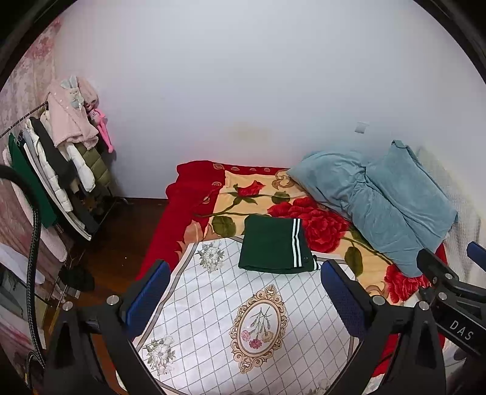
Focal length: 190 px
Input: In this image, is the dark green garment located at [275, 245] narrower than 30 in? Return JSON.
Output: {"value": true}
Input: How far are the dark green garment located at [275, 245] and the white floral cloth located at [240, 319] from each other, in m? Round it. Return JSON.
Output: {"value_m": 0.38}
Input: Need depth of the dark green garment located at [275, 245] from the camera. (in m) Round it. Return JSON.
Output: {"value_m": 0.87}
